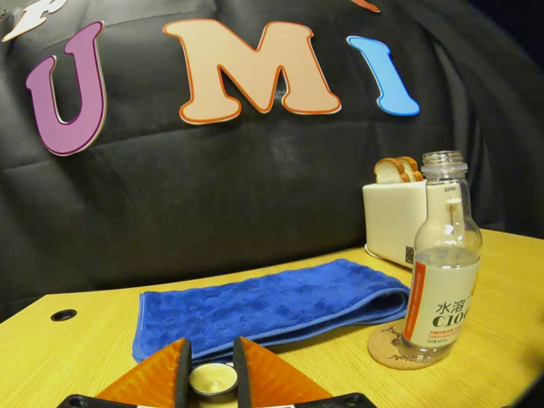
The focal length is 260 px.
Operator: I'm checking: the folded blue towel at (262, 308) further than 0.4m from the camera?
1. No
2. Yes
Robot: 1
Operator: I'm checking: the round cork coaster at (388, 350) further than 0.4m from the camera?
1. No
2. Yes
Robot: 1
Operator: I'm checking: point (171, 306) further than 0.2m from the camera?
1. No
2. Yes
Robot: 2
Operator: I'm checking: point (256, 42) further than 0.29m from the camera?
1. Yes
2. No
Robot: 1
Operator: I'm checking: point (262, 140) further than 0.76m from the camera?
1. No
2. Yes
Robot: 1
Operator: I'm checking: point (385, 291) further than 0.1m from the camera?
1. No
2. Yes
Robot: 2
